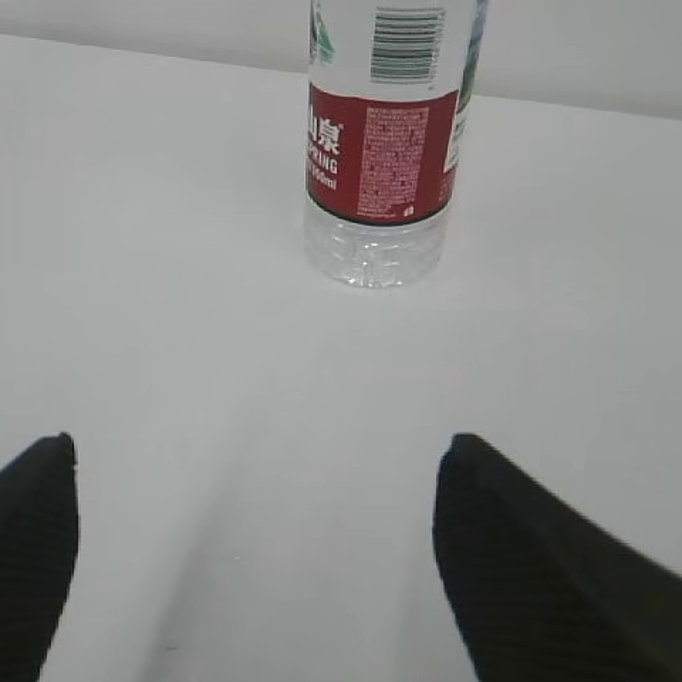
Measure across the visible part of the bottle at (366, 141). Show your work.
True span: about 5.8 cm
Edges: (309, 140), (459, 145)
Apparent span = sqrt((459 - 309)^2 + (145 - 140)^2) = 150 px
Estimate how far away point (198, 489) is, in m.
0.237
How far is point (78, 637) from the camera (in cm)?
20.2
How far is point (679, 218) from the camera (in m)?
0.342
